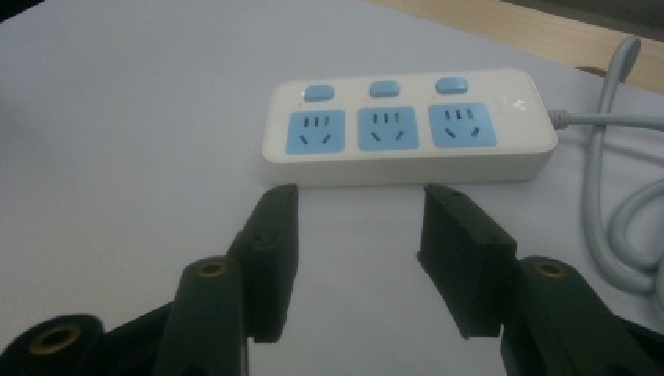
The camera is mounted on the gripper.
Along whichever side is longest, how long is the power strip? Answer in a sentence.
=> It measures roughly 16.6 centimetres.
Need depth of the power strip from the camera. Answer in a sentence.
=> That's 19.5 centimetres.
